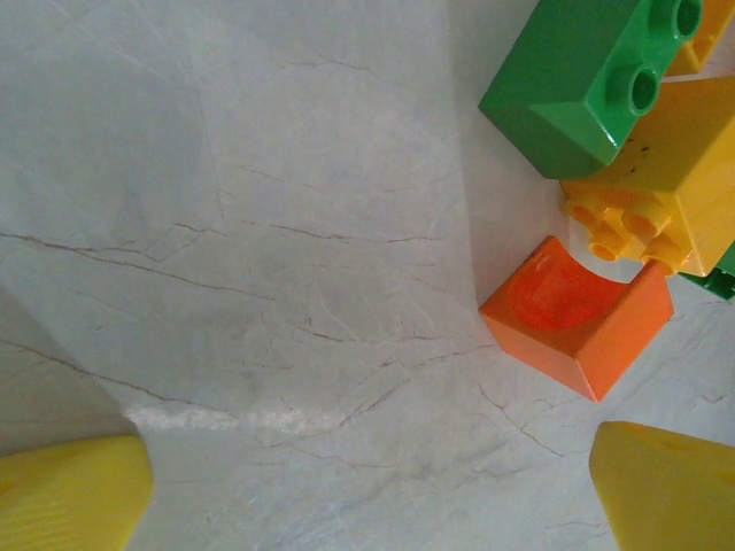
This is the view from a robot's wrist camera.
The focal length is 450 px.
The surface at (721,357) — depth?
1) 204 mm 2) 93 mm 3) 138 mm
1
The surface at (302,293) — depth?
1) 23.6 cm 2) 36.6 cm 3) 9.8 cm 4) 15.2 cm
3
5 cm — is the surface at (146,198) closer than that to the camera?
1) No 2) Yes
1
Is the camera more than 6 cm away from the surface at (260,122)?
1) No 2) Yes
2
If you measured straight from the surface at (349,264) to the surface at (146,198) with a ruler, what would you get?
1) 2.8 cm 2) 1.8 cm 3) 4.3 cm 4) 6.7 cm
3
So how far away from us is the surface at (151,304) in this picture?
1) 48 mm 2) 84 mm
2
